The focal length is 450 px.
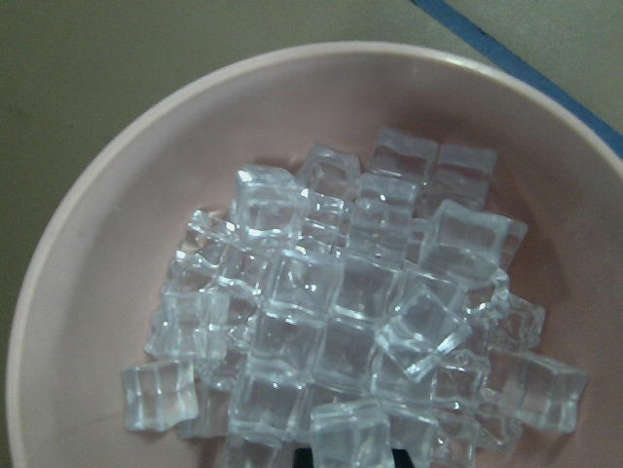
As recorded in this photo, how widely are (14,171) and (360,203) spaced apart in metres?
0.180

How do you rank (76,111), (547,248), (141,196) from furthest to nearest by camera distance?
(76,111), (547,248), (141,196)

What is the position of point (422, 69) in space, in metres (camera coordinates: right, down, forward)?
(0.033, -0.049, 0.134)

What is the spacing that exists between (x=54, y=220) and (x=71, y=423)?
69 millimetres

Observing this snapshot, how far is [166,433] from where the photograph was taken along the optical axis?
183 mm

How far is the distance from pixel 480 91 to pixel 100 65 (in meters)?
0.188

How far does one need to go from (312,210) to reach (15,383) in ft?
0.357

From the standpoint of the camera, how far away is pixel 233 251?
0.567 feet

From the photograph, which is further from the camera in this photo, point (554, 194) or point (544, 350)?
point (544, 350)

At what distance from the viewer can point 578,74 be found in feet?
0.749

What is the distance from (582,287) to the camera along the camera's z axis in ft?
0.529

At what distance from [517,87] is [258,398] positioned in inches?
5.26

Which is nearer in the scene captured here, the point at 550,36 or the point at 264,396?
the point at 264,396

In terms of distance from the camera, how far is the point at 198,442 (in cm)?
18.7

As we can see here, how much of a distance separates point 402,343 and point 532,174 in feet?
0.244

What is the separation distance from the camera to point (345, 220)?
0.170 metres

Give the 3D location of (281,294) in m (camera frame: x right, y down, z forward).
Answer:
(-0.012, 0.023, 0.167)

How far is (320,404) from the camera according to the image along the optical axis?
163 millimetres

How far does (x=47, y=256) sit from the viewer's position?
0.128 m

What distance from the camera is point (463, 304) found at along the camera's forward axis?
0.166 metres

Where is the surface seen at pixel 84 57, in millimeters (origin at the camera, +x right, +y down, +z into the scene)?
(-116, -89, 228)

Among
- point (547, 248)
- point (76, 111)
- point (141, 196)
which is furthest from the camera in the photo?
point (76, 111)

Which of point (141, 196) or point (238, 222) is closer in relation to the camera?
point (141, 196)
